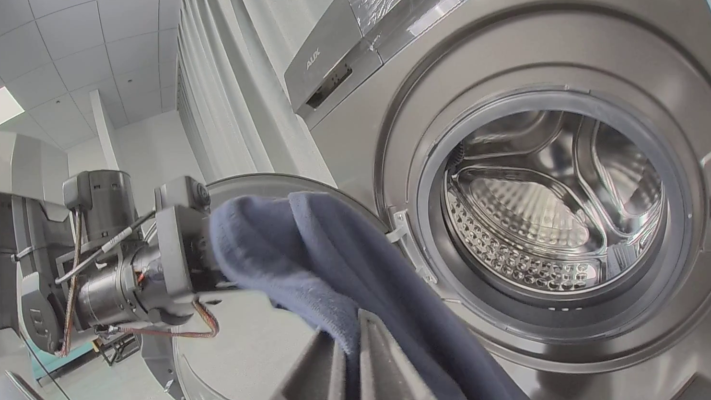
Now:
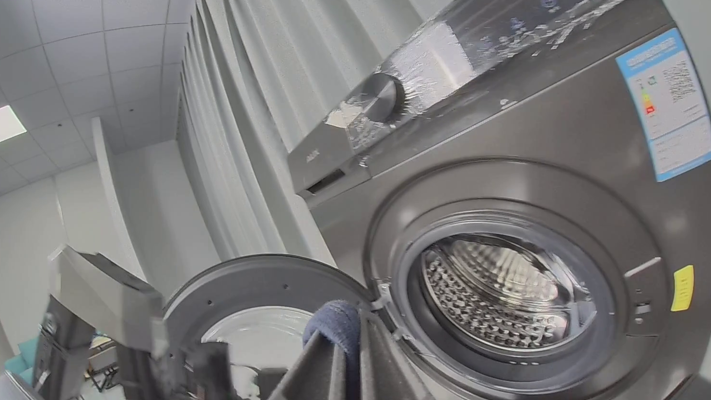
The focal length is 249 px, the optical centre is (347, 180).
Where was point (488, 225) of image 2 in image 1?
[534, 99]
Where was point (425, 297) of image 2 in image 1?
[448, 227]
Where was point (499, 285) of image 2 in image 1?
[523, 231]
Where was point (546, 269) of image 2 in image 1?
[578, 207]
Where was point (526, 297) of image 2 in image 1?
[552, 244]
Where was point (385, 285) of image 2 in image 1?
[401, 213]
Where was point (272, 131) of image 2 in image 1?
[272, 83]
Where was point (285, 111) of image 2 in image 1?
[285, 60]
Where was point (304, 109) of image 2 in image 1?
hidden
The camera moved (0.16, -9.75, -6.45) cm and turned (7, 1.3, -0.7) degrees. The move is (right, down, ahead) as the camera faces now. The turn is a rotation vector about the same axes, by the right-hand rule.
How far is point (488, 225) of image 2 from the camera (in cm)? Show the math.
Same point in image 1: (534, 99)
Lens distortion: too large to triangulate
Depth by eye: about 25.8 cm
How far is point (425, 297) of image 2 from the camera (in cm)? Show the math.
Same point in image 1: (448, 227)
Lens distortion: too large to triangulate
Depth by eye: about 43.0 cm
